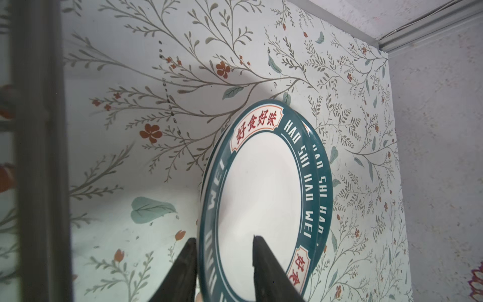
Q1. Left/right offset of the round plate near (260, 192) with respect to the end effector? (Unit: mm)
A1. 36 mm to the right

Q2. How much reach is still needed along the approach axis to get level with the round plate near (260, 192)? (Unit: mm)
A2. 74 mm

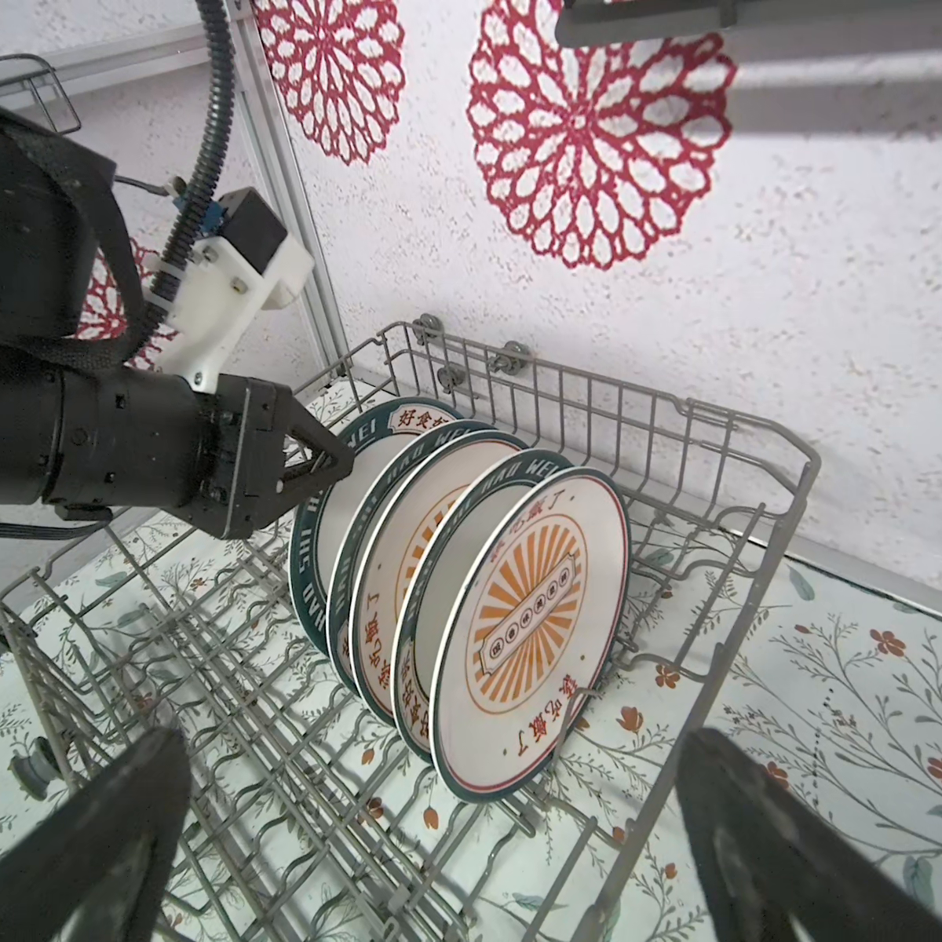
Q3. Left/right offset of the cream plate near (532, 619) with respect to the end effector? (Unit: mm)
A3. 59 mm to the right

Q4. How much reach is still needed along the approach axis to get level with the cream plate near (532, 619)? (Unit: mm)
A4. 170 mm

